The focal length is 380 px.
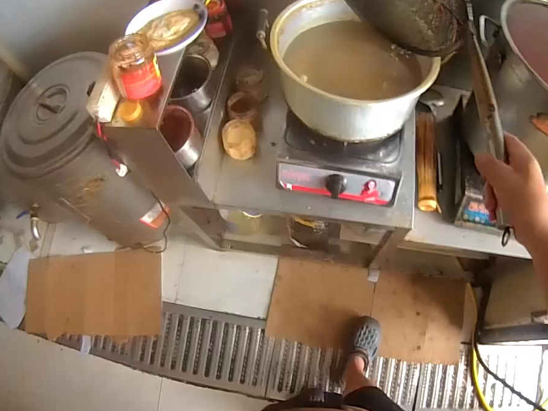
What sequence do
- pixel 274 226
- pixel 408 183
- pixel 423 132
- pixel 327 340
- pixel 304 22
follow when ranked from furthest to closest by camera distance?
pixel 274 226
pixel 327 340
pixel 423 132
pixel 408 183
pixel 304 22

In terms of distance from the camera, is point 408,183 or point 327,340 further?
point 327,340

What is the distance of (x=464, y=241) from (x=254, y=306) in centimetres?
81.1

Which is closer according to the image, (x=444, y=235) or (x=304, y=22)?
(x=304, y=22)

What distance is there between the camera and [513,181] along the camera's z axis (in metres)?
0.336

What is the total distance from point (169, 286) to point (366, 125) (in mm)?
1075

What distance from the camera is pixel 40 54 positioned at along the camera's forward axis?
986 millimetres

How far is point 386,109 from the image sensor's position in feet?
2.242

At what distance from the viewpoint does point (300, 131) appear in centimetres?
86.9

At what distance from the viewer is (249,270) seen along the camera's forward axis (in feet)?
4.732

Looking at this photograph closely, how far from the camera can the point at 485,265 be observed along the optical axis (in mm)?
1272

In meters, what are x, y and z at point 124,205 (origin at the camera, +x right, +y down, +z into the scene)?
(-0.465, -0.004, 1.114)

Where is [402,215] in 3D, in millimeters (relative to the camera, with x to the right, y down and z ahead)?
(305, 21, 859)

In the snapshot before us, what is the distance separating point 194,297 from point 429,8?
4.195 feet

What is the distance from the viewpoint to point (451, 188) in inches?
38.07

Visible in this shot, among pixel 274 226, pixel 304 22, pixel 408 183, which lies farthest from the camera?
pixel 274 226

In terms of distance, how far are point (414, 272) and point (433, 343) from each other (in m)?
0.282

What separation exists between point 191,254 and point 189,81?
795 mm

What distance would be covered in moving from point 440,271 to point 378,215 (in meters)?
0.577

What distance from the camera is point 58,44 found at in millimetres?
1024

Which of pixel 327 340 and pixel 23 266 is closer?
pixel 327 340

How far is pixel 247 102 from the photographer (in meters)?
0.944

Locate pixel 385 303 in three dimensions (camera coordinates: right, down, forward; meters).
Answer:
(0.418, 0.361, 1.334)
